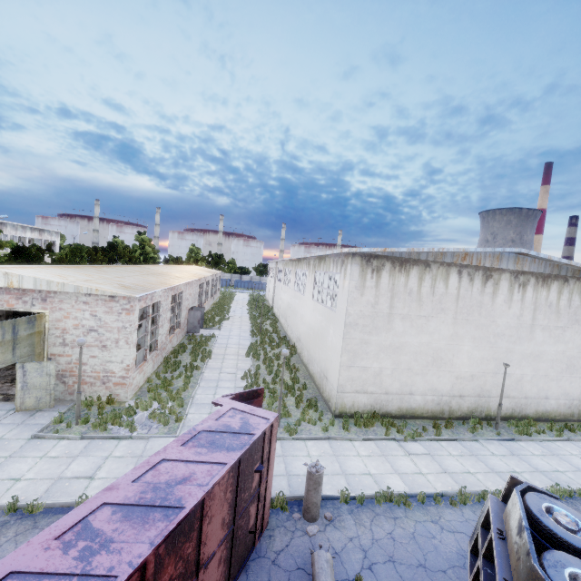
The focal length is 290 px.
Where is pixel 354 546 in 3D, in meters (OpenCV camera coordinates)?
(1.65, 6.60, 7.50)

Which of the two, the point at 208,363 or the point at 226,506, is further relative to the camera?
the point at 208,363

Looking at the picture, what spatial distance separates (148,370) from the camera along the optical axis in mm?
16453

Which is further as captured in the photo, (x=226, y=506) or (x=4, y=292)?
(x=4, y=292)

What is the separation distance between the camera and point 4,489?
8.16 metres

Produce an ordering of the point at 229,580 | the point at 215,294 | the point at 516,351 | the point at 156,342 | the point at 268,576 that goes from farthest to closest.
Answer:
the point at 215,294 → the point at 156,342 → the point at 516,351 → the point at 268,576 → the point at 229,580

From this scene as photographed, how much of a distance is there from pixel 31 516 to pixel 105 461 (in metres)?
2.27

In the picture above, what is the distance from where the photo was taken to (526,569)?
4520 millimetres

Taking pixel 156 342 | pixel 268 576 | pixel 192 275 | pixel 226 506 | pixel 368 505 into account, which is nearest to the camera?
pixel 226 506

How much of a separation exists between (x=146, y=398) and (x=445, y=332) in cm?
1508

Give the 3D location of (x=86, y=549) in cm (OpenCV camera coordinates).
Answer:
(-258, 328, 368)

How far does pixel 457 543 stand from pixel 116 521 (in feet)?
28.6

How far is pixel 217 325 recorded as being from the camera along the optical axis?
3191 centimetres

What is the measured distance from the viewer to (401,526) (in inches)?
324

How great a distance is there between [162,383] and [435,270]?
15290 millimetres

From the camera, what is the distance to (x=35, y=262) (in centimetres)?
2944

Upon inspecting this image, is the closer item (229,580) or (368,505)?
(229,580)

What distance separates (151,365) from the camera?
16.9 m

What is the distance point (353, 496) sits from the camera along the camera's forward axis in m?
9.02

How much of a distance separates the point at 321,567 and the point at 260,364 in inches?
569

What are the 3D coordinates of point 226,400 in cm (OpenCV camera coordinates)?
(-177, 304, 802)

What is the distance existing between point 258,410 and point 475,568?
5.52m

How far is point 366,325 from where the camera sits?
545 inches
